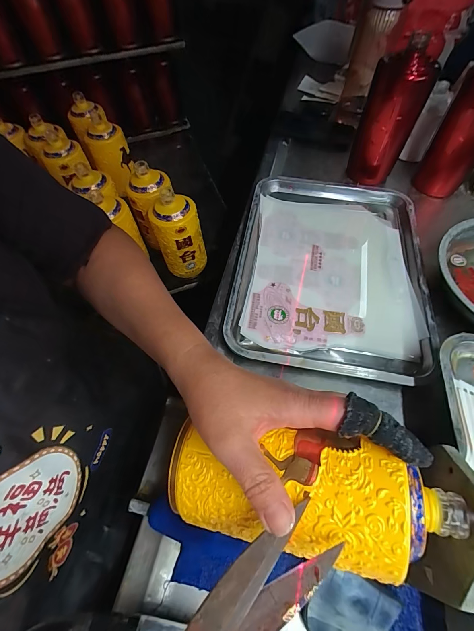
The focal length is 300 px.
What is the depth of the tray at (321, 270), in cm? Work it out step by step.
Edges: (222, 328), (436, 328)
True span ≈ 30.8 cm
Apparent span = 436 - 222 = 214 px
Distance = focal length × true span / apparent span = 300 × 30.8 / 214 = 43.2 cm
